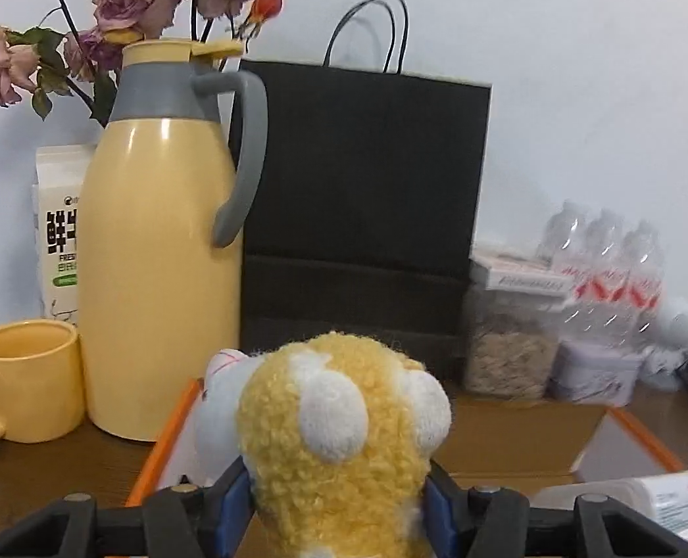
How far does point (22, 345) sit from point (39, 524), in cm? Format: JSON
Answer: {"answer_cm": 37.3}
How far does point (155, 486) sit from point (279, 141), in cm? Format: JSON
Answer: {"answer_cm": 34.8}
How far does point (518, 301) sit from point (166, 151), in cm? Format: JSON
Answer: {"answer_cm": 35.1}
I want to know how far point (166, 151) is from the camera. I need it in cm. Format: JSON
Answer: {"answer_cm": 32.5}
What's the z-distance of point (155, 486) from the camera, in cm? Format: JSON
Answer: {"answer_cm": 20.9}
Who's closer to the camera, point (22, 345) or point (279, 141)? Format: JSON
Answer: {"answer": "point (22, 345)"}
